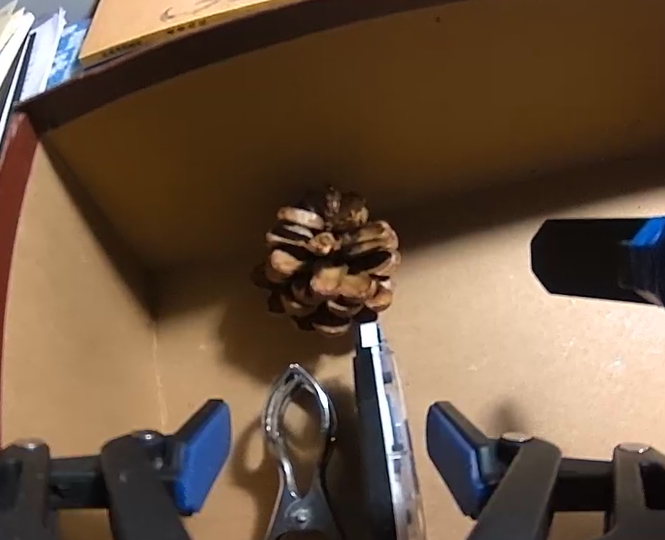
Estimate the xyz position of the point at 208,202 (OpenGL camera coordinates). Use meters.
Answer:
(-0.044, 0.024, -0.188)

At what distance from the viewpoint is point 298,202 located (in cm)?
19.9

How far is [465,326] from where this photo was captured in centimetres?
19.9

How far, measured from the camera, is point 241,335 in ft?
0.688

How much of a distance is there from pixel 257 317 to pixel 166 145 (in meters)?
0.080

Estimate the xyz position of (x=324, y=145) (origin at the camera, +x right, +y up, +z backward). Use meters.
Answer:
(-0.003, 0.042, -0.179)

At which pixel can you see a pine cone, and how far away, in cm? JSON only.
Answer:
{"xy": [332, 264], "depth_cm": 18.2}

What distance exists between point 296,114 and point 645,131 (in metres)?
0.158

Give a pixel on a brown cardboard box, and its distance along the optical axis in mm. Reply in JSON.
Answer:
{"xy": [458, 91], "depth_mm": 172}

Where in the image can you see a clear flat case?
(386, 430)

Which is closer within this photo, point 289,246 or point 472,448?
point 472,448

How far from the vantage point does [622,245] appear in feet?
0.296

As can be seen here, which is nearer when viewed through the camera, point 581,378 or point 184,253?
point 581,378

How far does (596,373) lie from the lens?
0.181 m

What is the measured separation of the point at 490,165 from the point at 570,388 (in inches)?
3.61

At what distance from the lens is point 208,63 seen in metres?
0.144

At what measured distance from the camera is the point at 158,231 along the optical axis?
0.640 feet

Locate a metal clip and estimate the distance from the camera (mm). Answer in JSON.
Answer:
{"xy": [299, 451], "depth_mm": 184}

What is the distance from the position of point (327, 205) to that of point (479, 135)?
2.46 inches

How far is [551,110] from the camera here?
0.612ft

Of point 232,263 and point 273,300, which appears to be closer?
point 273,300
